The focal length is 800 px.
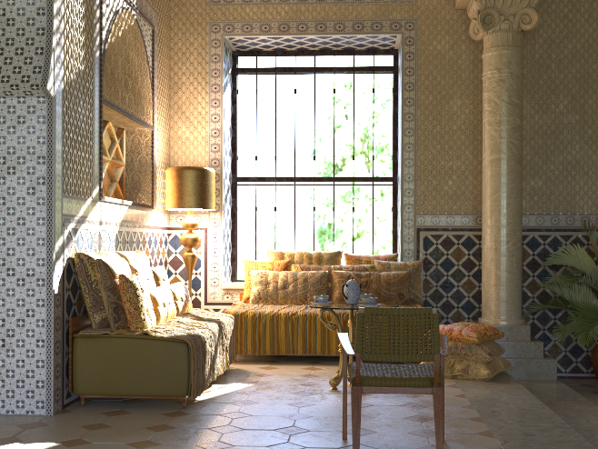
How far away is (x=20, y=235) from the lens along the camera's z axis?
7848 mm

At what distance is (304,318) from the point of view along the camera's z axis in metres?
11.3

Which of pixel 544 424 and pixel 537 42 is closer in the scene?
pixel 544 424

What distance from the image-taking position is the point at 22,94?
781cm

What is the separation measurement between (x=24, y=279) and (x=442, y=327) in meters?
5.24

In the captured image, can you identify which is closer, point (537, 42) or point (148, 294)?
point (148, 294)

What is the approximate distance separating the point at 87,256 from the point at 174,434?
232 centimetres

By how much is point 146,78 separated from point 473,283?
5.78m

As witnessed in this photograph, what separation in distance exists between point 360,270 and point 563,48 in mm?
4653

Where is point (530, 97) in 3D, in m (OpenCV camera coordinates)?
(3.58, -1.96, 12.48)

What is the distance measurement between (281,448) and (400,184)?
6.83 metres

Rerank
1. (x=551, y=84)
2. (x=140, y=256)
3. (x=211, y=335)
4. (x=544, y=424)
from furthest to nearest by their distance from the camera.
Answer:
(x=551, y=84) → (x=140, y=256) → (x=211, y=335) → (x=544, y=424)

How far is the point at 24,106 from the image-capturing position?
788cm

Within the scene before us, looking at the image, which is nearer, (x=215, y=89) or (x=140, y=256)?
(x=140, y=256)

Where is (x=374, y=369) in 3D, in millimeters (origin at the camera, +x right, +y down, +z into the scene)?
(630, 1205, 6651)

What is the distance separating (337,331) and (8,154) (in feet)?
13.3

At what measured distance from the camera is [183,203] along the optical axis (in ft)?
38.2

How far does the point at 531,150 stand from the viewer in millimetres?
12466

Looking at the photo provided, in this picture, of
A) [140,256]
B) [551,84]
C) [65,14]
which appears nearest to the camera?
[65,14]

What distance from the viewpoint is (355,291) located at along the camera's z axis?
9366mm

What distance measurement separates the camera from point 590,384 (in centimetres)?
1186

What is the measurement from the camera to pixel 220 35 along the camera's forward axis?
12841mm

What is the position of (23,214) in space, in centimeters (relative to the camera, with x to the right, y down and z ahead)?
(-269, -9, 785)
